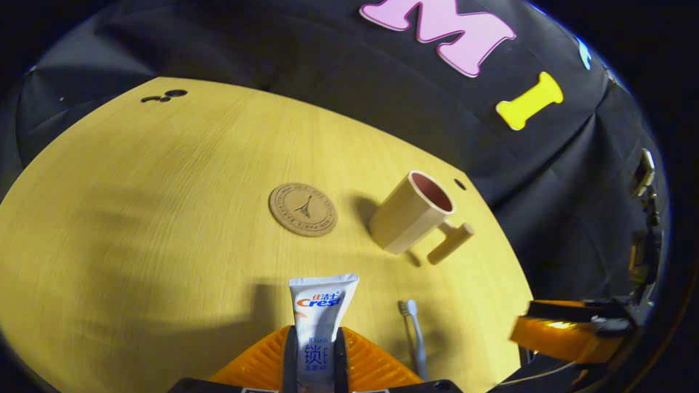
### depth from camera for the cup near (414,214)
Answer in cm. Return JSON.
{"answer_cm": 26.4}

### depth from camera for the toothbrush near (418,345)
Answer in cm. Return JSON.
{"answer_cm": 20.2}

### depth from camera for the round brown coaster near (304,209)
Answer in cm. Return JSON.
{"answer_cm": 28.8}

